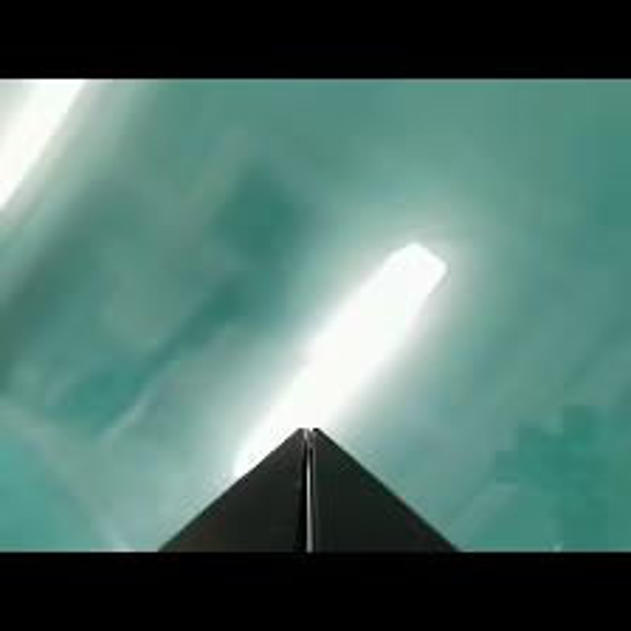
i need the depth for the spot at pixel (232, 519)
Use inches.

4.5 in

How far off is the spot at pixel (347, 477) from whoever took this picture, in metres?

0.133 m

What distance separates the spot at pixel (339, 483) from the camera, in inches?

5.1 in

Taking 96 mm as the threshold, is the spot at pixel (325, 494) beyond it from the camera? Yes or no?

yes

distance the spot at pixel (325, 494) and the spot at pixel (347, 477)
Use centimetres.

0.7 cm

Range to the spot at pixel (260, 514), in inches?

4.6 in

